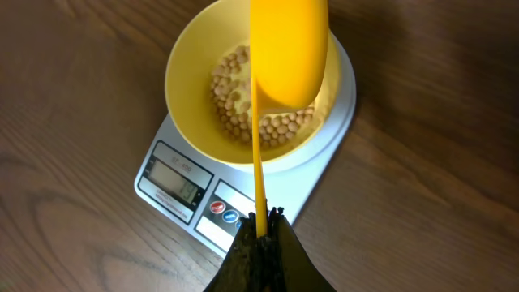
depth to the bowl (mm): 198
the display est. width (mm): 20
